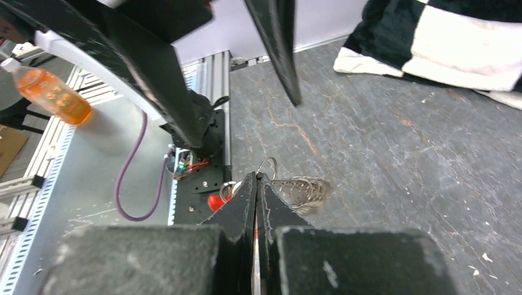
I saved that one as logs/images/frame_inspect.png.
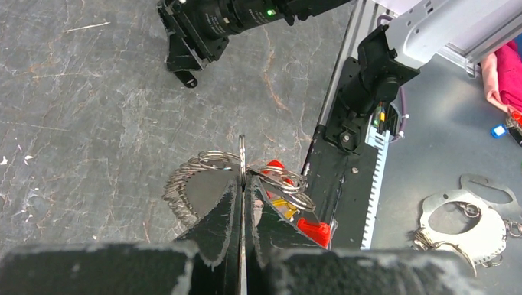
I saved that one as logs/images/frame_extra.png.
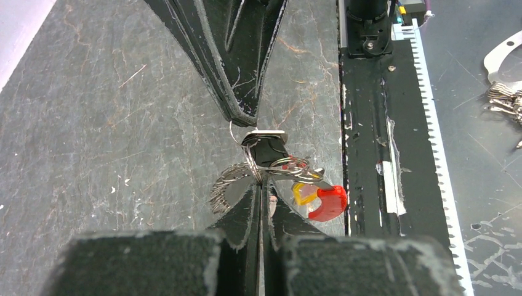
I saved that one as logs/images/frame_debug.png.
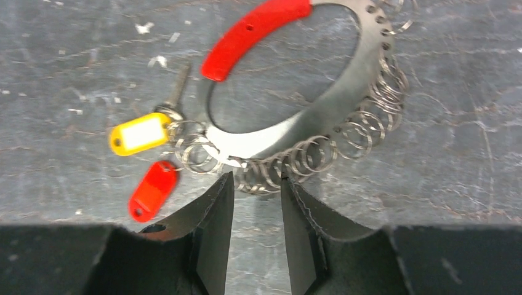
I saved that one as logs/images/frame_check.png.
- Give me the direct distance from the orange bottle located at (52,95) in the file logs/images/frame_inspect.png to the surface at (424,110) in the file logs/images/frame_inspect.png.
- around 83.8 cm
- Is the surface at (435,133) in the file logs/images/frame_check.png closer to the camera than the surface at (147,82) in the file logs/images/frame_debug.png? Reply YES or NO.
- YES
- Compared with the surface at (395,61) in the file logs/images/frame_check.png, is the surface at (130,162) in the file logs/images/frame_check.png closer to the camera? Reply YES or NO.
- NO
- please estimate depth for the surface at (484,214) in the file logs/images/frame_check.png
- around 15.9 cm
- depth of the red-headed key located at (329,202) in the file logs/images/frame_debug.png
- around 16.1 cm
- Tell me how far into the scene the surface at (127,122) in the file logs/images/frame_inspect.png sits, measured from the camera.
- around 69.3 cm
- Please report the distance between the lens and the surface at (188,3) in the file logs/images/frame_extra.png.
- around 38.2 cm
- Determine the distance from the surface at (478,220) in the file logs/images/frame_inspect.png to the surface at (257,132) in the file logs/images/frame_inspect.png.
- around 38.7 cm
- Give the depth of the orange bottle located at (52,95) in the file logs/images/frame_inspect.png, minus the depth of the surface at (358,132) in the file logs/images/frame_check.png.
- 49.6 cm
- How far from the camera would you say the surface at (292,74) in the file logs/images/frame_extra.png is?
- around 58.0 cm
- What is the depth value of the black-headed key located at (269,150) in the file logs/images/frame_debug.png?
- around 14.9 cm
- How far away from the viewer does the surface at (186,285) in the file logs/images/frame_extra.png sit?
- around 3.2 cm
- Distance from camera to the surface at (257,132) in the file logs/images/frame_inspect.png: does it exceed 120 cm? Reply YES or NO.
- NO
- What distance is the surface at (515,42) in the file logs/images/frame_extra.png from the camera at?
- around 77.6 cm
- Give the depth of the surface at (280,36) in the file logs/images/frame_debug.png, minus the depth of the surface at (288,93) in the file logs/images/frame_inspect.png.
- 34.8 cm
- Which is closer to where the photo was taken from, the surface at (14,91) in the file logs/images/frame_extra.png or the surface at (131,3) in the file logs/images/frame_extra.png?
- the surface at (14,91) in the file logs/images/frame_extra.png
